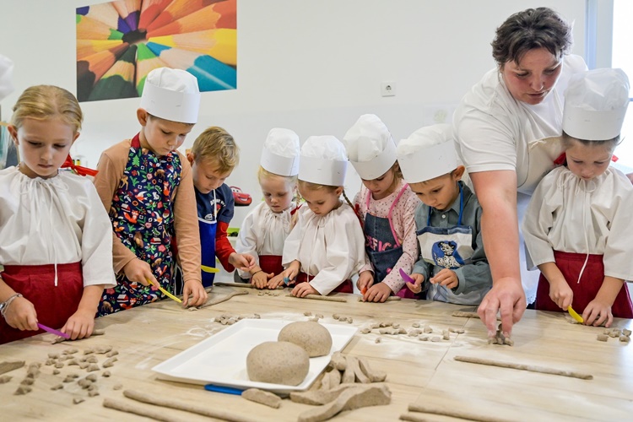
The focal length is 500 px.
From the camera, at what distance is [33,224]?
125 cm

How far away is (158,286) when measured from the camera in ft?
4.80

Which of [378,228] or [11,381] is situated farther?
[378,228]

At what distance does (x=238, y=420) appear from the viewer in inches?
29.6

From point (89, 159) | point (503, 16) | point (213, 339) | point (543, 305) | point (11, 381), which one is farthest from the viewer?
point (89, 159)

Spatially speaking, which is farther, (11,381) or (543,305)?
(543,305)

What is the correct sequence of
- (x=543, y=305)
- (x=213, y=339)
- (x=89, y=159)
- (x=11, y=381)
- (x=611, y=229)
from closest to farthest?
1. (x=11, y=381)
2. (x=213, y=339)
3. (x=611, y=229)
4. (x=543, y=305)
5. (x=89, y=159)

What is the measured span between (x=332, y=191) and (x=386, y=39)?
60.2 inches

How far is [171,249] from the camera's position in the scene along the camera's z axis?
1795 millimetres

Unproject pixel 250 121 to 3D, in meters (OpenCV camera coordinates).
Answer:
(-0.45, -0.61, 3.42)

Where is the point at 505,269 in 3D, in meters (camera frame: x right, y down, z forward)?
(0.48, 0.15, 1.26)

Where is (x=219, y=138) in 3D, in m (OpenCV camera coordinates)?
(-0.38, -0.28, 1.96)

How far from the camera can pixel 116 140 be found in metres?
3.87

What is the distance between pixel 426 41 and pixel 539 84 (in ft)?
5.54

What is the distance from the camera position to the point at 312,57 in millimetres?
3232

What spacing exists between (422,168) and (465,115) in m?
0.21

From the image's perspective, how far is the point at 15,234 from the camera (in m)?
1.24

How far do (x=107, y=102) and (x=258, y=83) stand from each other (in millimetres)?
1327

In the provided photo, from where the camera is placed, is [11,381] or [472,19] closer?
[11,381]

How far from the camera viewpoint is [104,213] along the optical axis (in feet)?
4.51

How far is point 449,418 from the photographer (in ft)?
2.53

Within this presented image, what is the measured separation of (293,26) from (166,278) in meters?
2.14

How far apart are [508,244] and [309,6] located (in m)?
2.44
